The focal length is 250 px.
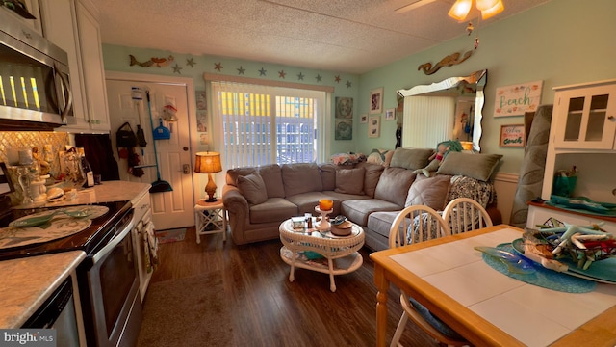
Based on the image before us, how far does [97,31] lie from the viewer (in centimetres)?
225

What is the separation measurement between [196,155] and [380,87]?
114 inches

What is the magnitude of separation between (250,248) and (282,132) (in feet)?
6.25

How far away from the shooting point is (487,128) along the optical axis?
8.61ft

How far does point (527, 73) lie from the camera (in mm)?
2271

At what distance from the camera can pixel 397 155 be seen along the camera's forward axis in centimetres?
337

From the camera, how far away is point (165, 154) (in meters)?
3.39

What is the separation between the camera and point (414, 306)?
4.13 feet

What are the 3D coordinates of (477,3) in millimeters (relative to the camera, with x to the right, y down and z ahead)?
(1012, -1012, 1485)

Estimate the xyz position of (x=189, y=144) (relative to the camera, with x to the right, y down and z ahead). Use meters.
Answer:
(-1.66, -0.41, 3.48)

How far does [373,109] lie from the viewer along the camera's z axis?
4.10 metres

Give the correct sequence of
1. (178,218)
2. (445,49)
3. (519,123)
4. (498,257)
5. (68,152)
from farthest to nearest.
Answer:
1. (178,218)
2. (445,49)
3. (519,123)
4. (68,152)
5. (498,257)

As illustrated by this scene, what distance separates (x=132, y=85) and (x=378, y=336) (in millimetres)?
3735

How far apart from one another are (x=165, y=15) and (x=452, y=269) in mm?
2982

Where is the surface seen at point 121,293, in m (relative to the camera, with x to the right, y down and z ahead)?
(-1.01, 0.65, 1.35)

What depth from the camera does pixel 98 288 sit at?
3.48ft

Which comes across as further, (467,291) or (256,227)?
(256,227)

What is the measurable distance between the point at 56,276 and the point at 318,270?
67.1 inches

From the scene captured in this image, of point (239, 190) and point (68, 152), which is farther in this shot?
point (239, 190)

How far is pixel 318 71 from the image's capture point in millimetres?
4094

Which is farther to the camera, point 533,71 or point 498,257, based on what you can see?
point 533,71

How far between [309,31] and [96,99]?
2.07 m

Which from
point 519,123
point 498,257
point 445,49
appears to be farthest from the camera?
point 445,49
